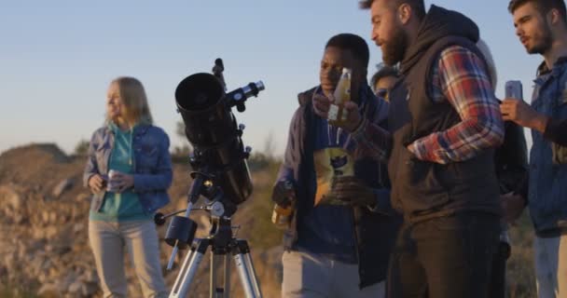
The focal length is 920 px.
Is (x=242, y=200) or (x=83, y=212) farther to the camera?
(x=83, y=212)

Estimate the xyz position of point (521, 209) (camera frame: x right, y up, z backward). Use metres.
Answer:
(1.19, -0.30, -4.57)

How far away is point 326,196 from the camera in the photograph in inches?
175

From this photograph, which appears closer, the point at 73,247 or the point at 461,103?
the point at 461,103

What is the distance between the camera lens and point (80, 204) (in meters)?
18.2

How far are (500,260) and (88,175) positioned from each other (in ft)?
12.8

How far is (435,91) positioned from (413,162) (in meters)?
0.31

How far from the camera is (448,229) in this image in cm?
367

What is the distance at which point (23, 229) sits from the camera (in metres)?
19.7

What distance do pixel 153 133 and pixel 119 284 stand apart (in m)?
1.17

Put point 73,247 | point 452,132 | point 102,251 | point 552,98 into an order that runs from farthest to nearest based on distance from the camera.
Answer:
point 73,247 > point 102,251 > point 552,98 > point 452,132

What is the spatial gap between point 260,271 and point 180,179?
7.13m

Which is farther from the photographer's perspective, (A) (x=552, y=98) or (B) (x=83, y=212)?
(B) (x=83, y=212)

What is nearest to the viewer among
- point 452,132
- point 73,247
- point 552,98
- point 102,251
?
point 452,132

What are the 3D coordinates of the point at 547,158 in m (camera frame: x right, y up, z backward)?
(1.25, -0.05, -4.33)

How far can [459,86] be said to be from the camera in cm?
366

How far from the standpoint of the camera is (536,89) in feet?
14.9

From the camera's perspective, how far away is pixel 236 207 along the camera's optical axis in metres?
4.57

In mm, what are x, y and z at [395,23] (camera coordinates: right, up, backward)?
(503, 562, -4102)

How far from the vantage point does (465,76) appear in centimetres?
367

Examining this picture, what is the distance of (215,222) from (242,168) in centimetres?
32

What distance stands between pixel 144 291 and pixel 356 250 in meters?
2.63

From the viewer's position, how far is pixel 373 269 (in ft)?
15.5
